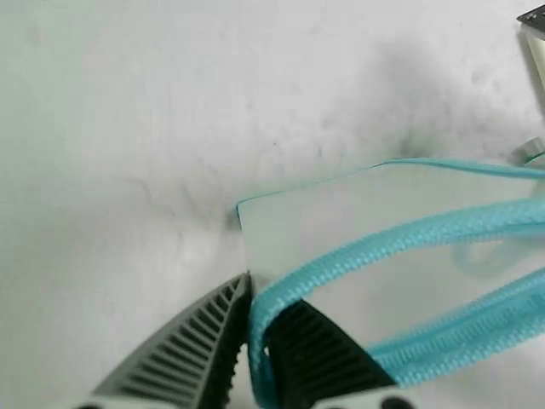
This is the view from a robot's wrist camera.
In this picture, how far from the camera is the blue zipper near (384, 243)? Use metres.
0.102 metres.
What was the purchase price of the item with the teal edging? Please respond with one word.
Unknown
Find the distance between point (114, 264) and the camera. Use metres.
0.305 metres.
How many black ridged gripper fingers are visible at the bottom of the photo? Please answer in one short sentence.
Two black ridged gripper fingers are visible.
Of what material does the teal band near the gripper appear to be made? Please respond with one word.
Fabric
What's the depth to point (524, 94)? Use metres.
0.306 metres.
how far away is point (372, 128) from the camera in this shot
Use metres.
0.310 metres.
